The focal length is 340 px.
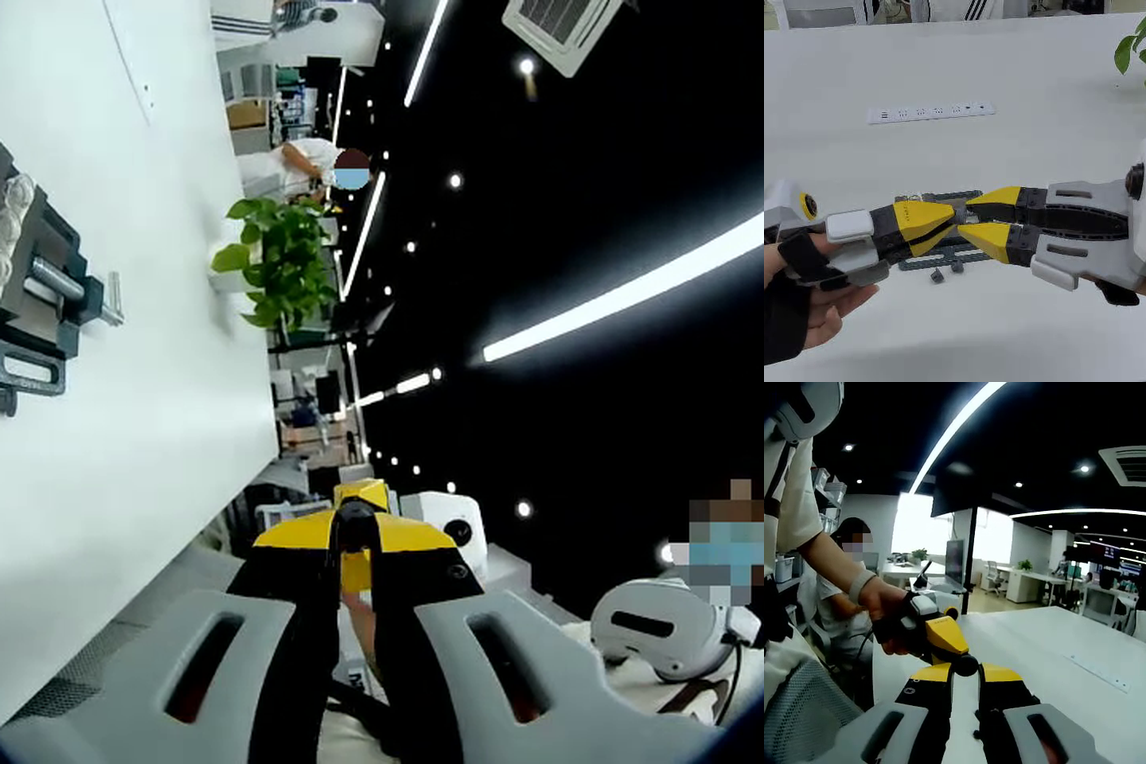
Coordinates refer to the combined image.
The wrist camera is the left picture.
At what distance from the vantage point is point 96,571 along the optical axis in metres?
0.159

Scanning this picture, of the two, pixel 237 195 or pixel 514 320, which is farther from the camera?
pixel 514 320

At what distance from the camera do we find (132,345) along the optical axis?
0.985 ft

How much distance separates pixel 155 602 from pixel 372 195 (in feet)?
18.998

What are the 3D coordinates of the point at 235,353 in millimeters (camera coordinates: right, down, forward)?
(-424, -80, 910)

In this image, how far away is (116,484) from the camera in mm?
229

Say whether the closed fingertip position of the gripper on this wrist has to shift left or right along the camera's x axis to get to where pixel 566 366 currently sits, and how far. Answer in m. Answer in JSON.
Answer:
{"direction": "right", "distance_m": 1.608}

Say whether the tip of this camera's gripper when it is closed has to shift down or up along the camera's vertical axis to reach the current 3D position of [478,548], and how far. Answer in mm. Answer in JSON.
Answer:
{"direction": "down", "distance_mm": 72}

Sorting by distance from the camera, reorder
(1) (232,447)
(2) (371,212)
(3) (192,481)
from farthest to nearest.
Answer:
(2) (371,212) → (1) (232,447) → (3) (192,481)

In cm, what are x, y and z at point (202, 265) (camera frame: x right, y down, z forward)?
(-37.9, -25.1, 61.9)

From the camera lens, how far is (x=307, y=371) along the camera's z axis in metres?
5.489

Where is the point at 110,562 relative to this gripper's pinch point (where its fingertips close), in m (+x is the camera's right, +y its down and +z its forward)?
(-0.214, 0.102, 0.066)

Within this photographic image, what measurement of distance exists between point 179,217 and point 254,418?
0.801m

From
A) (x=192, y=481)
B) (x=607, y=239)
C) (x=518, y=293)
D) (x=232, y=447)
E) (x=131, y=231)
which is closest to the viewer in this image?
(x=131, y=231)

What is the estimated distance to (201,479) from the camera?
19.08 inches

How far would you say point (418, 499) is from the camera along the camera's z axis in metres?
0.252

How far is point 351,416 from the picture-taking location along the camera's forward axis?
226.68 inches

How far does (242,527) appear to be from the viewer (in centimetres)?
258.1

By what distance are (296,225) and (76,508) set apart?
0.702 m

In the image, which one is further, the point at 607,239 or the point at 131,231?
the point at 607,239

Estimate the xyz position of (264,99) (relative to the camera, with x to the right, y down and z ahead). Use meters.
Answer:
(-0.994, -2.547, 2.100)

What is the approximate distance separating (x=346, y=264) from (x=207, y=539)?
4.847 meters

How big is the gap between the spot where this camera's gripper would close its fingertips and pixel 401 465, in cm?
567.8

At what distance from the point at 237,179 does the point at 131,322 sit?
1141 millimetres

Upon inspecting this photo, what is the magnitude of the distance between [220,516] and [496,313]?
3287 millimetres

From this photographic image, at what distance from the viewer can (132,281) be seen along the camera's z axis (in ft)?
0.980

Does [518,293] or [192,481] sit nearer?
[192,481]
